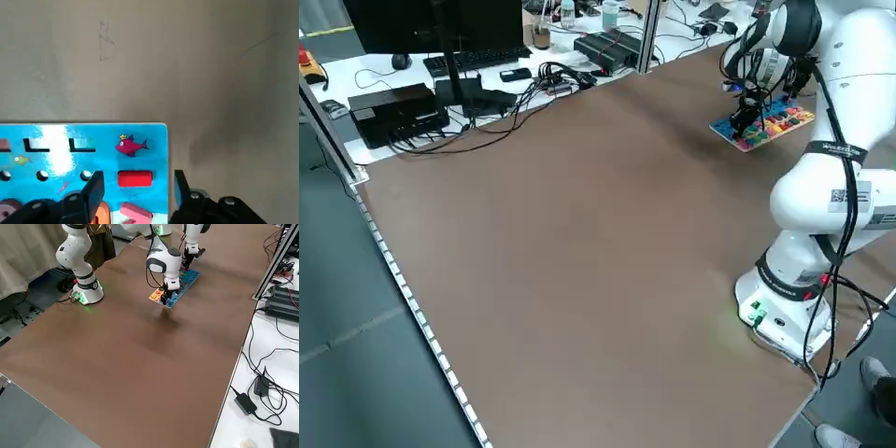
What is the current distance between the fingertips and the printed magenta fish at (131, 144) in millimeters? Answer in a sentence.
I'd put it at 31 mm.
